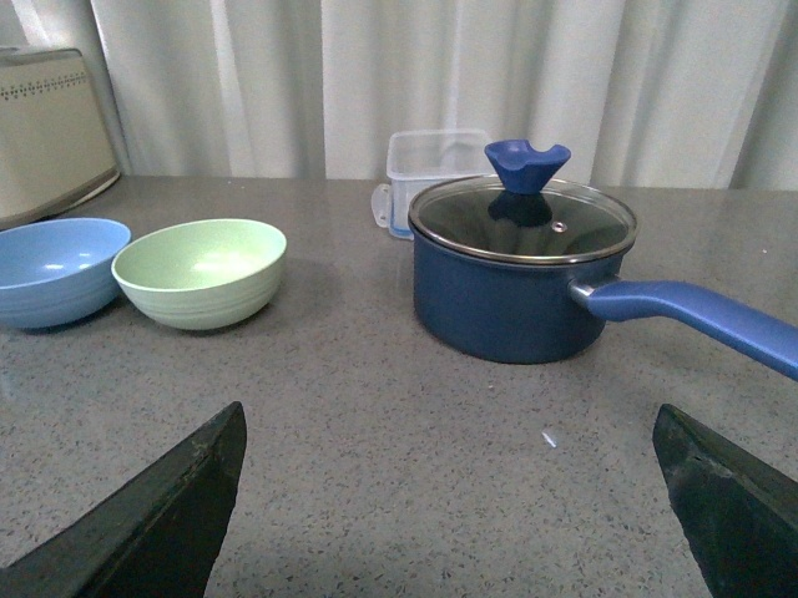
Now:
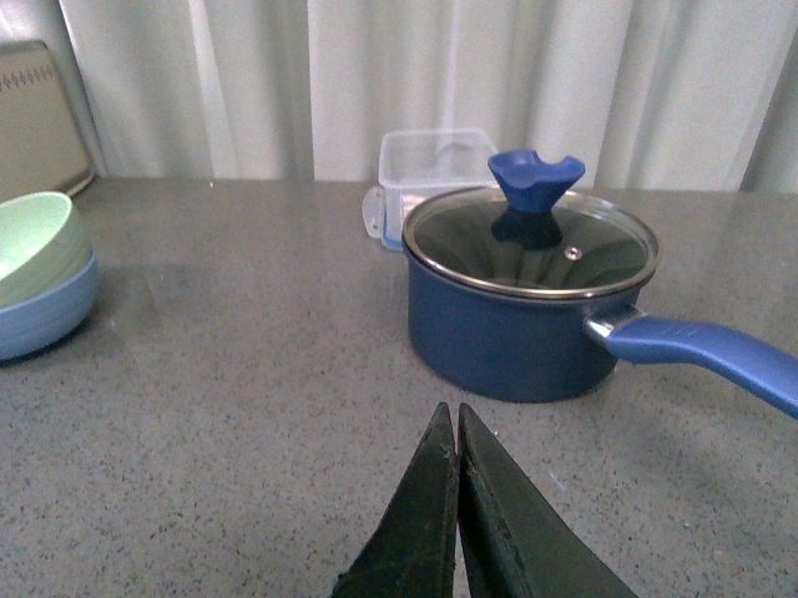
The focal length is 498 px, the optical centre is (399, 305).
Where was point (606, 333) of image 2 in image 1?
[587, 293]
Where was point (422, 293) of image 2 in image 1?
[426, 264]
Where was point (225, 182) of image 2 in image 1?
[242, 180]
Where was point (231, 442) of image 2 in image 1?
[255, 394]
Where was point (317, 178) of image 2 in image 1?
[328, 176]
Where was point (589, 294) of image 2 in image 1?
[572, 260]
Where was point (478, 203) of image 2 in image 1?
[477, 189]
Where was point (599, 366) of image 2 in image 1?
[584, 331]
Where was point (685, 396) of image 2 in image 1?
[663, 360]
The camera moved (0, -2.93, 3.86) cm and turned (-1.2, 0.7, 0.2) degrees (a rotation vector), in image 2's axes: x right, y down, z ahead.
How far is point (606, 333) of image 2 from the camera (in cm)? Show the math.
Match in image 1: (587, 293)
Lens distortion: small
Without the rotation = (587, 293) rotated by (1.2, -0.7, -0.2) degrees = (580, 282)
Disparity in y = 282 - 333 = -51 px
Pixels from centre = 282 - 305 = -23 px
Depth = (focal length * move down - pixels from centre * move ahead) / disparity = (498 * (-2.93) - (-23) * 3.86) / (-51) = (-1459.14 - (-88.78)) / (-51) = -1370.36 / (-51) = 26.9 cm
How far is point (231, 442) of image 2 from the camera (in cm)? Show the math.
Match in image 1: (255, 394)
Lens distortion: small
Without the rotation = (255, 394) rotated by (1.2, -0.7, -0.2) degrees = (249, 384)
Disparity in y = 384 - 442 = -58 px
Pixels from centre = 384 - 305 = 79 px
Depth = (focal length * move down - pixels from centre * move ahead) / disparity = (498 * (-2.93) - 79 * 3.86) / (-58) = (-1459.14 - 304.94) / (-58) = -1764.08 / (-58) = 30.4 cm
